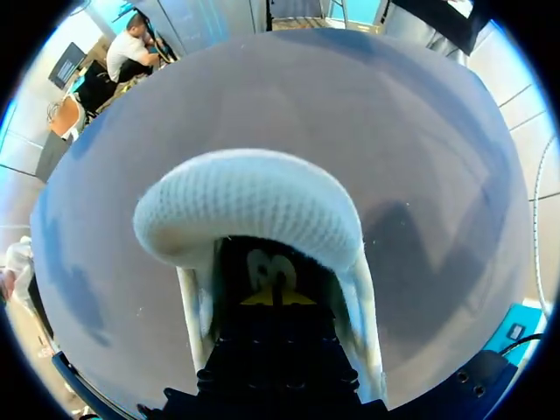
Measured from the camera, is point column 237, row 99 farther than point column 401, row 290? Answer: yes
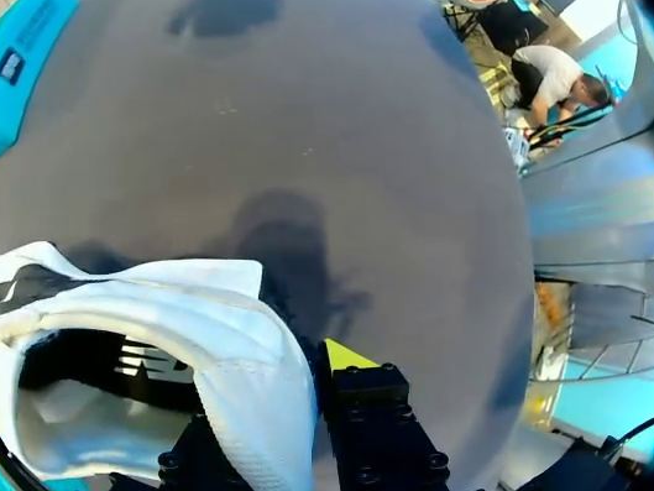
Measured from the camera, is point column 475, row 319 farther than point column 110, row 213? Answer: yes
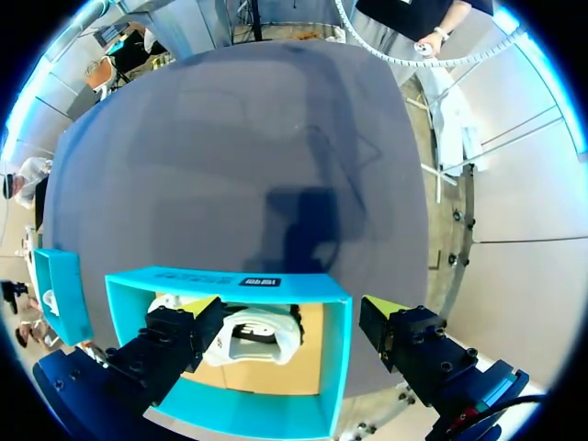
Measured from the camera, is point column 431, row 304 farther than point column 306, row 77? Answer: yes
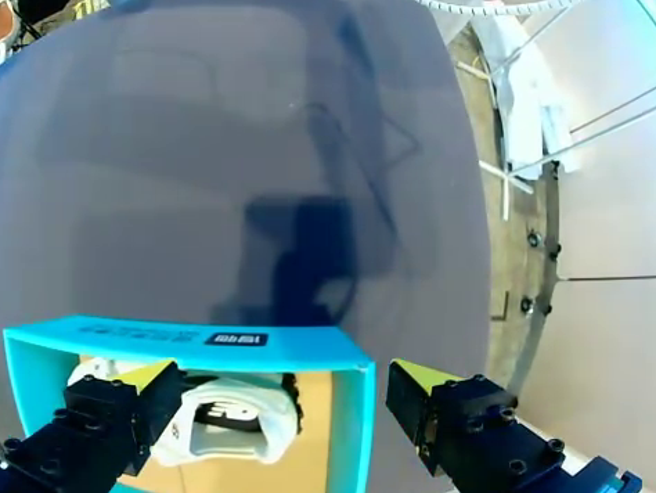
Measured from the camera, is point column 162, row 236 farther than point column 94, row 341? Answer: yes
